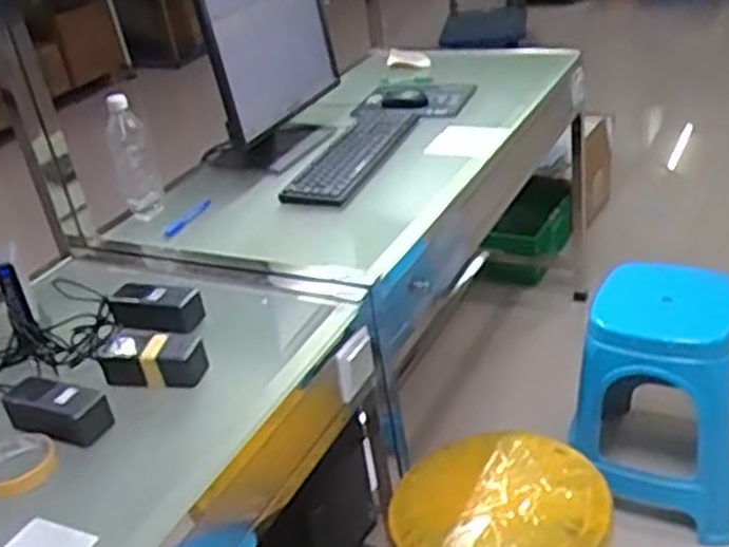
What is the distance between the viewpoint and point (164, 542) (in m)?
0.892

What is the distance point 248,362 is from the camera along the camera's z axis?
3.931ft

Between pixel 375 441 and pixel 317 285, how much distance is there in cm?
39.0

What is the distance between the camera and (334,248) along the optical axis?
1544mm

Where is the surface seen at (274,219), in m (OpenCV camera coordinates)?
(-0.155, -0.094, 1.468)

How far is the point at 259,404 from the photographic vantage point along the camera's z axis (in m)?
1.027

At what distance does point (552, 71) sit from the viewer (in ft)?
6.083

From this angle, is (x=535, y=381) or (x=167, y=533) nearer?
(x=167, y=533)

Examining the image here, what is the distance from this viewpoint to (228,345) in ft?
3.936

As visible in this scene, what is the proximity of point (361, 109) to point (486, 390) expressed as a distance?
76.8 cm

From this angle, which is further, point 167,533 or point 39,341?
point 39,341

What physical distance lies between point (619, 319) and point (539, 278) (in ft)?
3.197

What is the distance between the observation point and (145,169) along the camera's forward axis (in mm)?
1588

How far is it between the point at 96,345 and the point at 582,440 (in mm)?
950

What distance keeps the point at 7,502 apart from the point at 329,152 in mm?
894

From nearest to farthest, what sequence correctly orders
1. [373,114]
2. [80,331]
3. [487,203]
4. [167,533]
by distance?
[167,533] < [80,331] < [487,203] < [373,114]

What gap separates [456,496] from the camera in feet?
3.905

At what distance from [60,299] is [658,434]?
133.8 centimetres

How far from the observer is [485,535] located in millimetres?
1126

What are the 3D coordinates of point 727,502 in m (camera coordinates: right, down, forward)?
(0.668, 0.421, 1.536)

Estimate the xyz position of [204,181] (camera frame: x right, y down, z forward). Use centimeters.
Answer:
(-32.3, -18.6, 171.9)

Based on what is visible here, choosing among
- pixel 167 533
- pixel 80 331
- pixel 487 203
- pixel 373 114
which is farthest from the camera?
pixel 373 114

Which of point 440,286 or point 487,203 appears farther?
point 487,203
